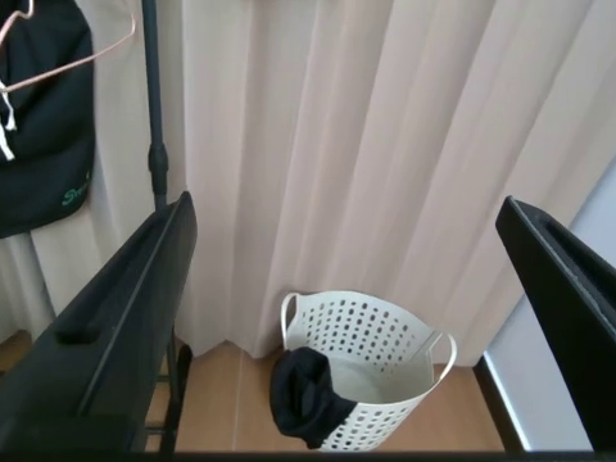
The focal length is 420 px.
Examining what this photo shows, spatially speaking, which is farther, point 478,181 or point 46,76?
point 478,181

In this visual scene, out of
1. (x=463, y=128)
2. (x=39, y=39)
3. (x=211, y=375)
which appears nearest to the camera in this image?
(x=39, y=39)

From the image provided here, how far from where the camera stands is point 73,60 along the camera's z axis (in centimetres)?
81.3

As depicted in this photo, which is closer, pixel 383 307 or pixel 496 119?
pixel 496 119

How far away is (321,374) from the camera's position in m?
1.014

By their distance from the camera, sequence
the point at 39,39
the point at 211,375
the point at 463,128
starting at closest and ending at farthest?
1. the point at 39,39
2. the point at 463,128
3. the point at 211,375

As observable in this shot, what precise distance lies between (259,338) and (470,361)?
740mm

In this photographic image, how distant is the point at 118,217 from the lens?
1.057 metres

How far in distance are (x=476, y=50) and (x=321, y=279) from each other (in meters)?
0.726

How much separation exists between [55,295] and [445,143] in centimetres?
115.1

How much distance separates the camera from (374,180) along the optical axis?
3.441 ft

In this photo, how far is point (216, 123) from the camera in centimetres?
92.1

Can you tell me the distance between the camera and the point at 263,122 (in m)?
0.924

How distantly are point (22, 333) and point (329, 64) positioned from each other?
1.177 meters

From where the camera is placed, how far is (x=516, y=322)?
1234mm

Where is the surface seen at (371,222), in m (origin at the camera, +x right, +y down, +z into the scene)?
(0.175, -0.021, 1.134)

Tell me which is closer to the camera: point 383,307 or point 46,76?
point 46,76

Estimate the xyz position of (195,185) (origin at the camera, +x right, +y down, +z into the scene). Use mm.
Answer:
(-273, -111, 1024)

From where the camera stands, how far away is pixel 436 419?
1.252m

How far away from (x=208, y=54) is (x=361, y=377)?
1.023 meters

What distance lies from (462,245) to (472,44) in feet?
1.802

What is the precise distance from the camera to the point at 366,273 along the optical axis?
1.253m

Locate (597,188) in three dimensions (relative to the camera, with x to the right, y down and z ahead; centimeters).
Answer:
(71.5, -10.6, 99.8)
